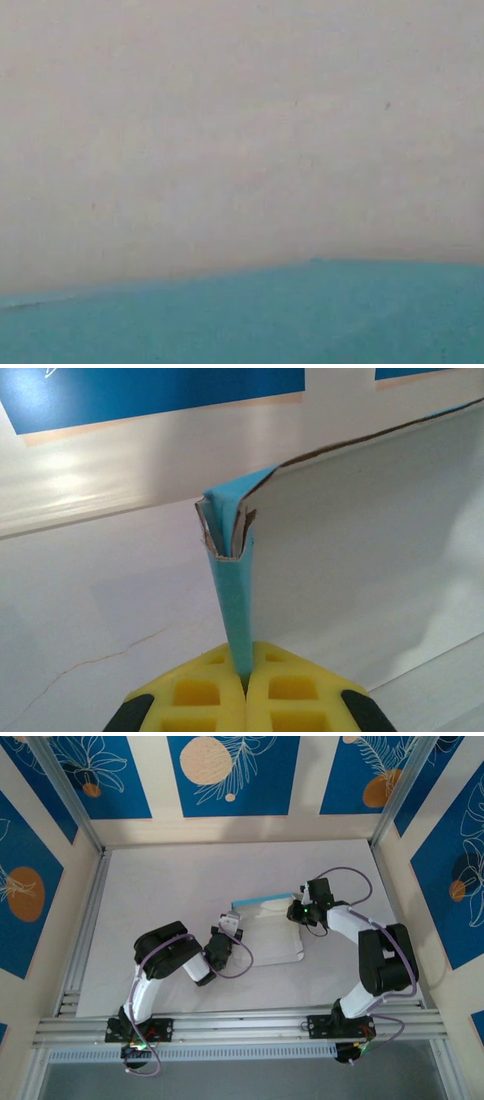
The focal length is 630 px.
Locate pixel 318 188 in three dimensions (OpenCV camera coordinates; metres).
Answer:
(0.017, 0.002, 0.138)

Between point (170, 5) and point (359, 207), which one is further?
point (170, 5)

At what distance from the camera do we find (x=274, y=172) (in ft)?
0.47

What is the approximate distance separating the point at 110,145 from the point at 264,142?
0.04 metres

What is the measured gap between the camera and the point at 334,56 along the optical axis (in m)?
0.14

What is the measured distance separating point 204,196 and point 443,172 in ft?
0.18

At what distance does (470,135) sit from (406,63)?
0.065 feet

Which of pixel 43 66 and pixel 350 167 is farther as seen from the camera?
pixel 43 66

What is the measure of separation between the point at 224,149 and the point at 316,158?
0.02m

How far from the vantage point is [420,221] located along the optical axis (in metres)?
0.13

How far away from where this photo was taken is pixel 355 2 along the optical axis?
137 millimetres

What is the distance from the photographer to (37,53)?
0.17 meters

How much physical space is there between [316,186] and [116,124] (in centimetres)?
5.7

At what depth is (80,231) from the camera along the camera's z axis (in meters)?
0.17

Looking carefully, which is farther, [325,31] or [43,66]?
[43,66]

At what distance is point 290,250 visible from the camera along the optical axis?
0.460ft

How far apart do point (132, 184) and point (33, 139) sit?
0.04 m

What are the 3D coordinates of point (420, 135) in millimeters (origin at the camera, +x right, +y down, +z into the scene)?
(36, -9, 130)

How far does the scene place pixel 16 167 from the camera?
176mm

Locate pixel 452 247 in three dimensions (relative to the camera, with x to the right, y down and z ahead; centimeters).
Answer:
(4.2, 1.3, 12.6)

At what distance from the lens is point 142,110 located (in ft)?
0.52
